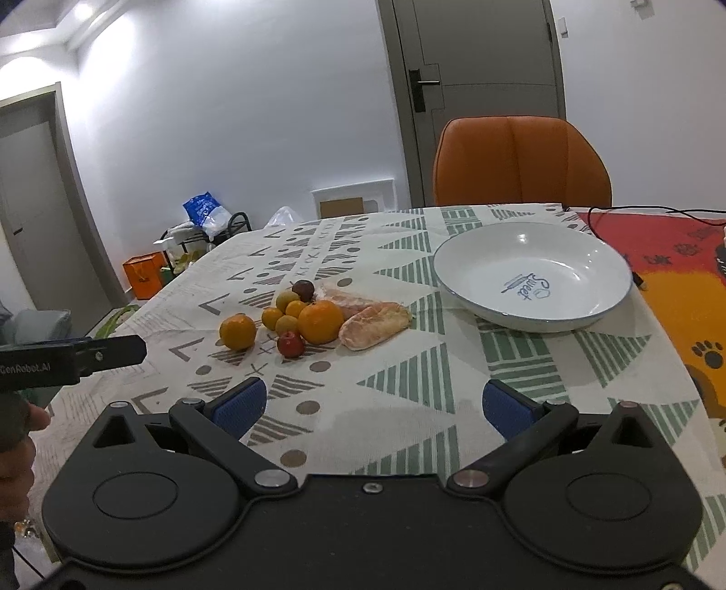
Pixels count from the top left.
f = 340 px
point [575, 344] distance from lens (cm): 25
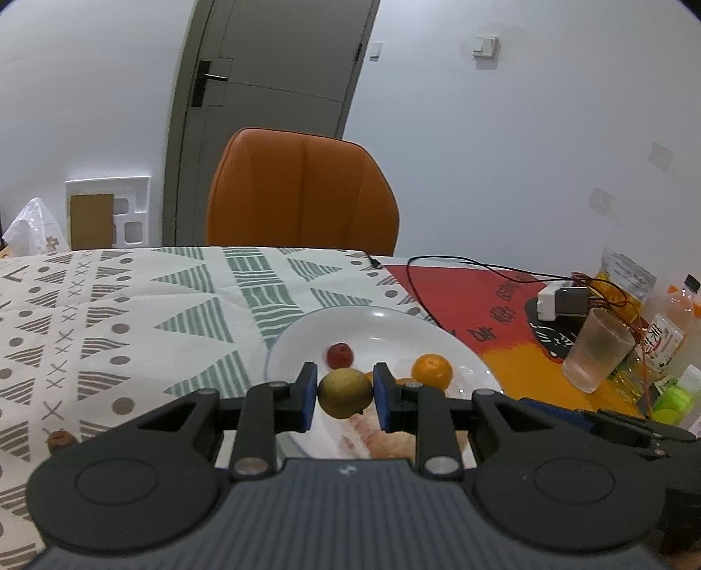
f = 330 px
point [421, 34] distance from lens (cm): 102
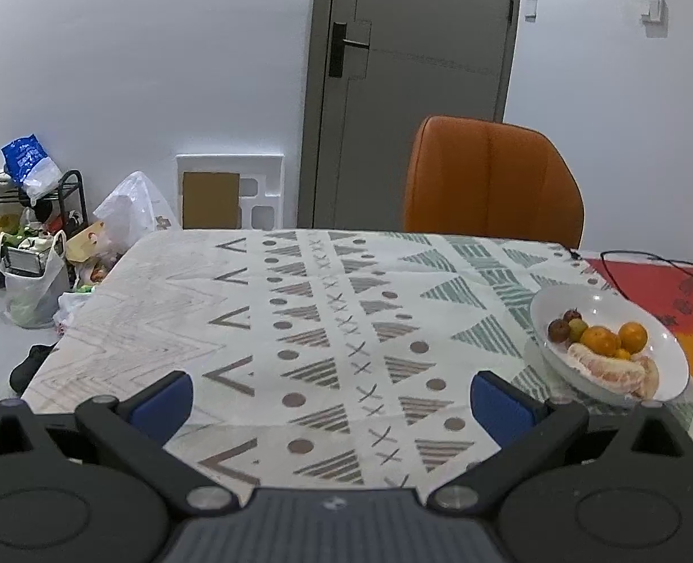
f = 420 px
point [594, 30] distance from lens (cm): 107
